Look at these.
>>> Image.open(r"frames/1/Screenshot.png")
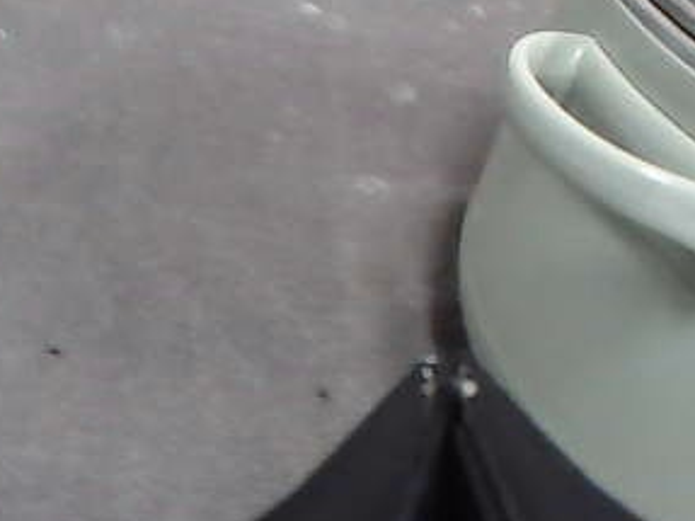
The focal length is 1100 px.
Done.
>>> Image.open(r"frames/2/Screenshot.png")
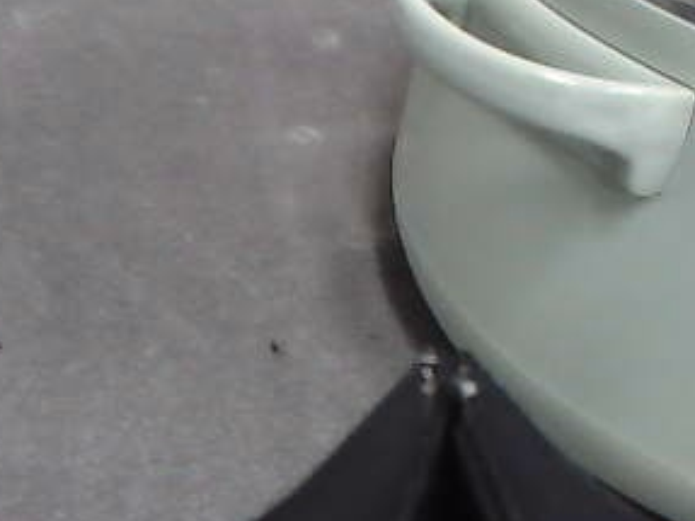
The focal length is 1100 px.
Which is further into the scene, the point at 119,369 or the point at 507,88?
That would be the point at 119,369.
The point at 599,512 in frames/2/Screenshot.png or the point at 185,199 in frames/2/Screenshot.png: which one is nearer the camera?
Should be the point at 599,512 in frames/2/Screenshot.png.
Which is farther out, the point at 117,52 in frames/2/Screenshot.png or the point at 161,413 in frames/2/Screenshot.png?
I think the point at 117,52 in frames/2/Screenshot.png.
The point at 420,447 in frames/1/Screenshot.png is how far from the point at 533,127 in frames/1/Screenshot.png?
Close to 126 mm.
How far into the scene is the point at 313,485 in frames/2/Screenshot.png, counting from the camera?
Depth: 99 mm.
